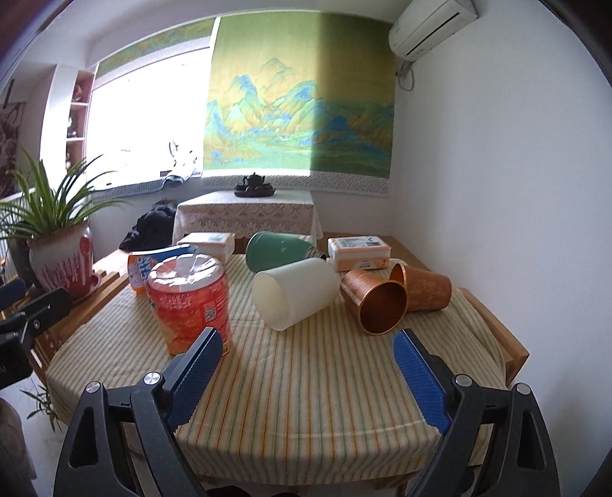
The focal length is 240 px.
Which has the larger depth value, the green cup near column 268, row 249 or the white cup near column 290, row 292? The green cup.
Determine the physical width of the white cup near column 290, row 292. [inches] 3 inches.
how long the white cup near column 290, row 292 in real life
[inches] 4 inches.
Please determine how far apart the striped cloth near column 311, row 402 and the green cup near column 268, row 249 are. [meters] 0.25 meters.
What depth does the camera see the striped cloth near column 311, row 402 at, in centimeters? 19 centimeters.
